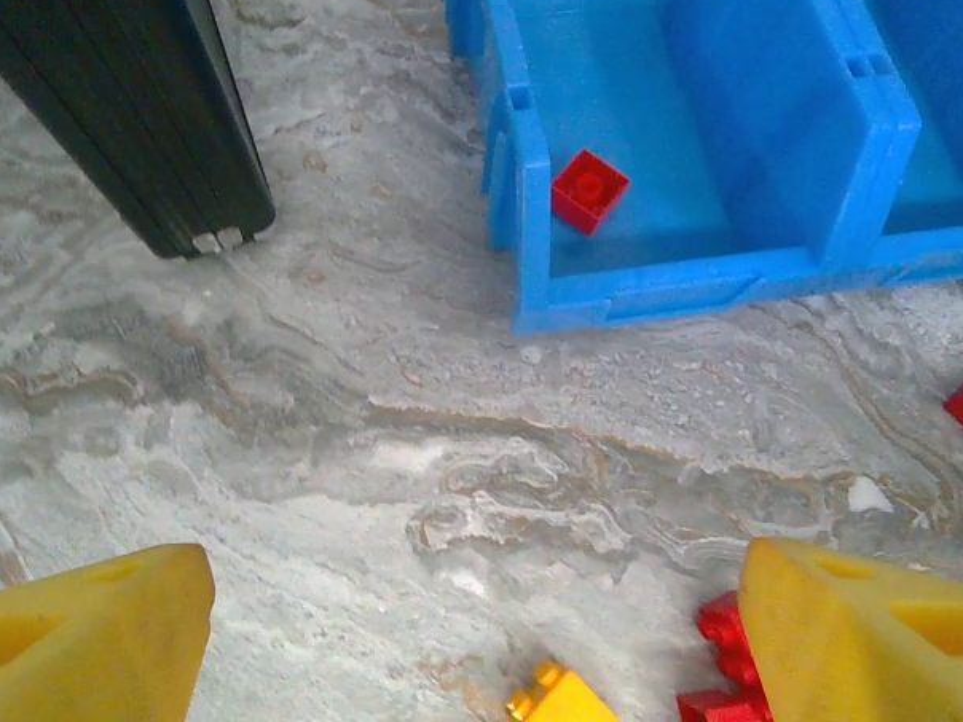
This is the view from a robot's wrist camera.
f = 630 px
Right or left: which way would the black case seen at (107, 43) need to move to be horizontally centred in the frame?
Right
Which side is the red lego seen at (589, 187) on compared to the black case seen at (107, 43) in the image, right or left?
Right
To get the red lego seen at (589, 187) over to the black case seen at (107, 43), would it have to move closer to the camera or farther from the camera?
Closer
